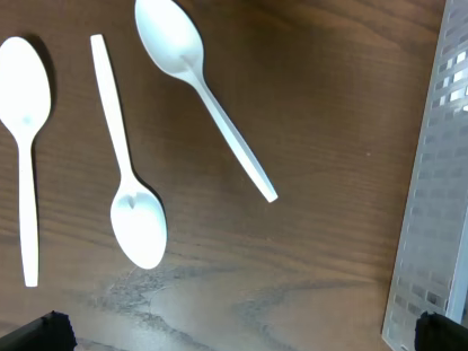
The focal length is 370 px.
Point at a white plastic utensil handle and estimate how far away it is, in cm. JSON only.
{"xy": [28, 204], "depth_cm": 25.5}
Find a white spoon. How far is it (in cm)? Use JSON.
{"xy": [166, 28], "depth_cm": 25.5}
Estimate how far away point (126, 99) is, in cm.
26.0
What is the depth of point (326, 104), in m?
0.28
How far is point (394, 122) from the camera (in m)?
0.28
